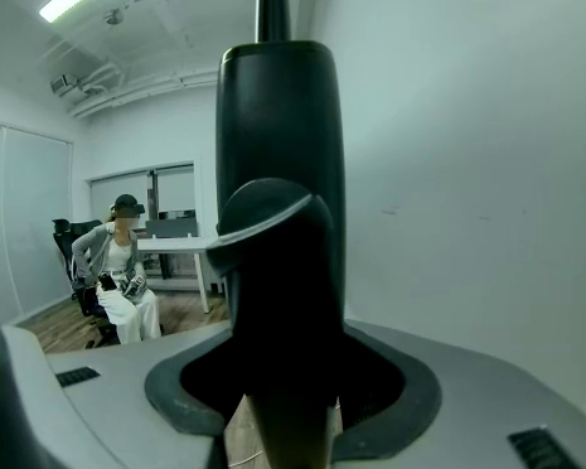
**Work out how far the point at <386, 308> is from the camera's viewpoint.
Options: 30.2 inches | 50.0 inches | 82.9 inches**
30.2 inches

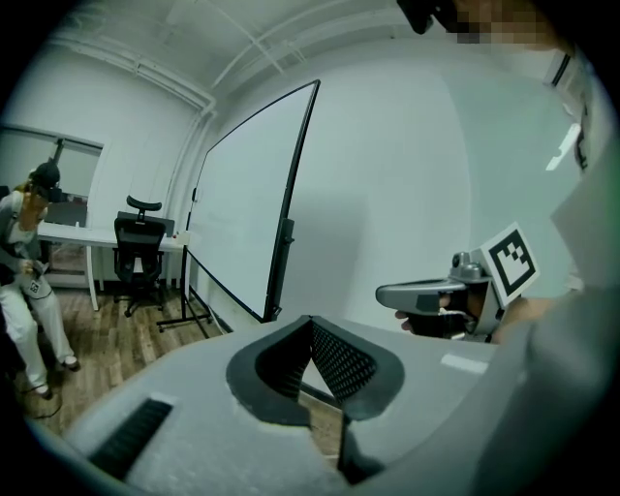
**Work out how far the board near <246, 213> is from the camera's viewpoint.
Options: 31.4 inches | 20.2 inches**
20.2 inches

